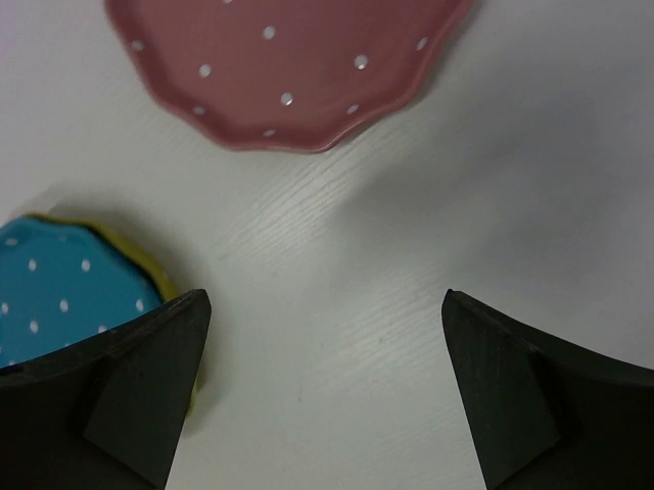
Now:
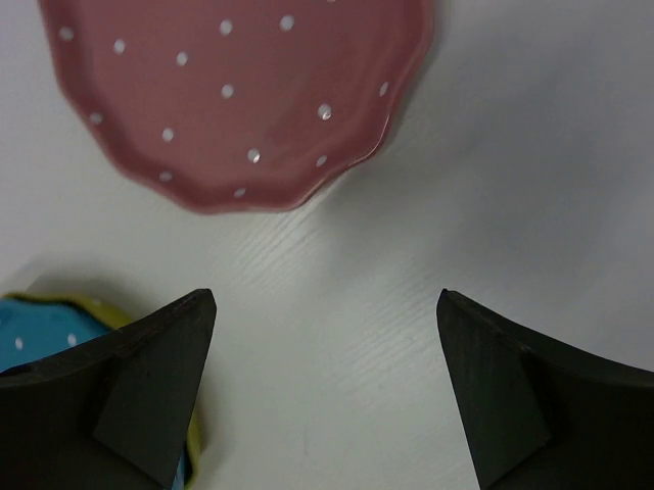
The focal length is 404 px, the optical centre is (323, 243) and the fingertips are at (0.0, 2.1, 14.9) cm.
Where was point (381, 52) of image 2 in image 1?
[423, 7]
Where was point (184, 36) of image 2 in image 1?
out of view
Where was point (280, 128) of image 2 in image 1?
[315, 74]
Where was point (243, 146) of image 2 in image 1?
[277, 89]
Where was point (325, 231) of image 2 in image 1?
[346, 185]
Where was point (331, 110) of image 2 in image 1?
[368, 61]
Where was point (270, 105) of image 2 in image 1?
[308, 51]
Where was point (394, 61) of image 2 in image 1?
[435, 18]
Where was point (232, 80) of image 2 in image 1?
[275, 22]
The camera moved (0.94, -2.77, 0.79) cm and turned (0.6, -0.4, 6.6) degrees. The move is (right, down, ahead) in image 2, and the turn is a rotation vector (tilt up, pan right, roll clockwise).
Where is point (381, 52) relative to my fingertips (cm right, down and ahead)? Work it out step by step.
Same point in image 1: (423, 7)
Lens distortion: small
With the camera's turn undone = (423, 7) rotated by (-0.6, 0.4, -6.6) degrees = (398, 2)
Parallax in y = 2 − 52 = -50 px
Pixels from centre = 2 − 243 = -241 px
Depth = (focal length × move down − pixels from centre × move ahead) / parallax = (404 × (-2.77) − (-241) × 0.79) / (-50) = (-1119.08 − (-190.39)) / (-50) = -928.69 / (-50) = 18.6 cm
Right of the camera = (x − centre x) × depth / focal length = (381 − 323) × 18.6 / 404 = 2.7 cm
Down from the camera = (y − centre y) × depth / focal length = (52 − 243) × 18.6 / 404 = -8.8 cm
Offset = (right, down, depth) − fingertips = (2.7, -8.8, 18.6) − (0.0, 2.1, 14.9) = (2.7, -10.9, 3.7) cm
Is that point where the fingertips would close? no
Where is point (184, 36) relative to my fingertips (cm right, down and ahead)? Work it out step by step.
Same point in image 1: out of view, so can't triangulate
Estimated depth ≈ 20.7 cm
Right of the camera ≈ -7.2 cm
Down from the camera ≈ -10.8 cm
Offset = (right, down, depth) − fingertips = (-7.2, -10.8, 20.7) − (0.0, 2.1, 14.9) = (-7.2, -12.9, 5.8) cm
Is that point where the fingertips would close? no
